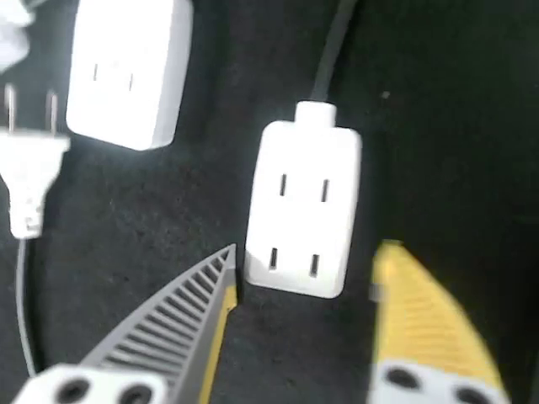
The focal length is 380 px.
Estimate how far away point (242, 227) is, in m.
0.136
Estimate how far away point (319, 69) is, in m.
0.125
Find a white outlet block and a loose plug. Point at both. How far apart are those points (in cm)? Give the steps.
White outlet block: at (303, 194), depth ≈ 11.3 cm
Loose plug: at (30, 168), depth ≈ 13.3 cm
Gap across the image ≈ 9.2 cm
Depth gap = 13.3 - 11.3 = 2.0 cm
Total distance = √(gap across the image² + depth gap²) = √(9.2² + 2.0²) = 9.4 cm
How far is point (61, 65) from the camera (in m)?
0.142
